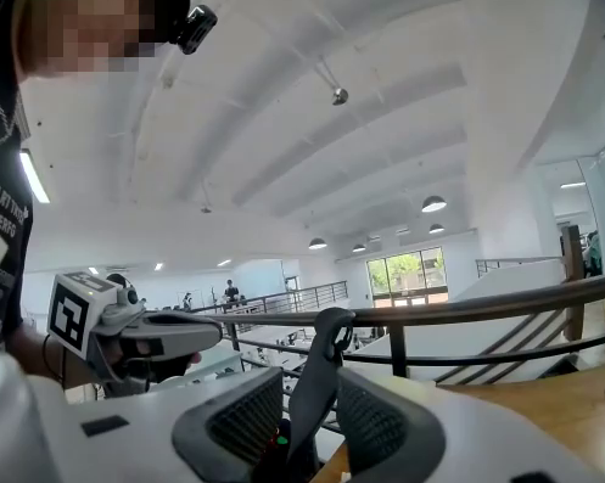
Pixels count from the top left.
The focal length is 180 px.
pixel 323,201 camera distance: 524 cm
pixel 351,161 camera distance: 390 cm
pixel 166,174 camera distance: 305 cm
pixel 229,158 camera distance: 332 cm
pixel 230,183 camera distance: 406 cm
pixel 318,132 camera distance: 313 cm
